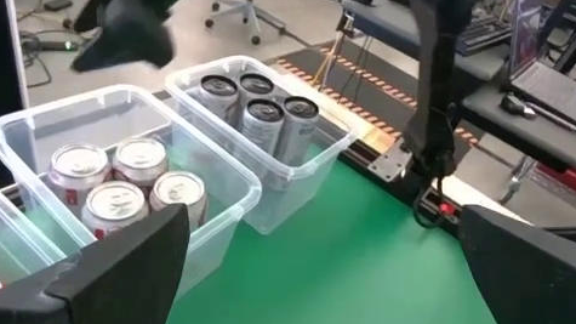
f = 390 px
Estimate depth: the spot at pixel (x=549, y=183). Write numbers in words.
two thousand three hundred seventy-five millimetres
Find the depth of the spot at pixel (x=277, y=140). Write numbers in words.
five hundred sixty-seven millimetres
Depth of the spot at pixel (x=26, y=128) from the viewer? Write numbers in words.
four hundred twenty-five millimetres
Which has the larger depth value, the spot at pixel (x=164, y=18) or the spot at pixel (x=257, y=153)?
the spot at pixel (x=257, y=153)
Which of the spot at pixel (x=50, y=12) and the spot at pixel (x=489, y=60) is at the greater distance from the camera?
the spot at pixel (x=50, y=12)
